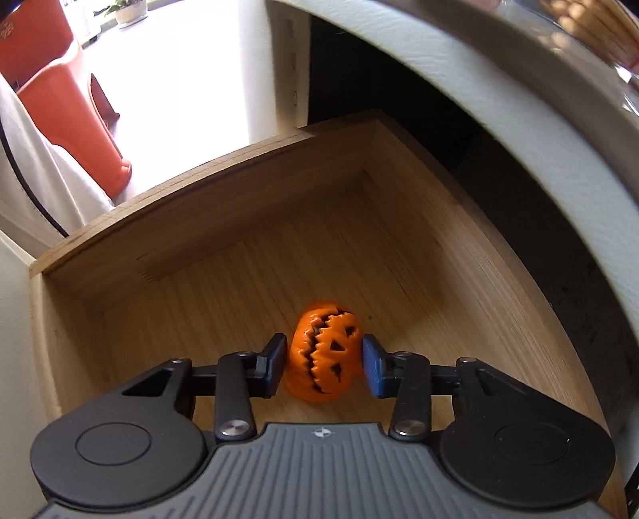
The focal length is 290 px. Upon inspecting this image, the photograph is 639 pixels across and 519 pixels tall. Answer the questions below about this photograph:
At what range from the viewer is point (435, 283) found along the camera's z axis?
180 mm

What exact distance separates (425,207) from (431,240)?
0.071 feet

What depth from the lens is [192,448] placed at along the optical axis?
47 millimetres

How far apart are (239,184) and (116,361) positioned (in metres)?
0.133

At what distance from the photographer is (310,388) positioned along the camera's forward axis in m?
0.120

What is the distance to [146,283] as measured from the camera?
168 millimetres

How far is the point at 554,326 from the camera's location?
0.119m

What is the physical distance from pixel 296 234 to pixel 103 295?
132 millimetres

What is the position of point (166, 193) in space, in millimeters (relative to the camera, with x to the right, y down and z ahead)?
(-75, -37, 129)

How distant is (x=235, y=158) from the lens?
13.9 cm

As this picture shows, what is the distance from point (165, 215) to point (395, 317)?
0.140 meters

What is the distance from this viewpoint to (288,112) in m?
0.155

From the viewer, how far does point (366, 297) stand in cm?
17.6

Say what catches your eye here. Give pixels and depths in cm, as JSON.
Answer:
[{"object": "open wooden drawer", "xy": [199, 224], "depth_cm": 15.6}]

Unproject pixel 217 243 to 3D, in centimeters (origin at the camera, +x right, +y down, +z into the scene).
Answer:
(-6.4, -1.6, 17.7)

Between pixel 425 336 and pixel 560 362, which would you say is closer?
pixel 560 362

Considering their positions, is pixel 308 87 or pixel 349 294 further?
pixel 349 294

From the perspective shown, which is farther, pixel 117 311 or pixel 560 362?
pixel 117 311
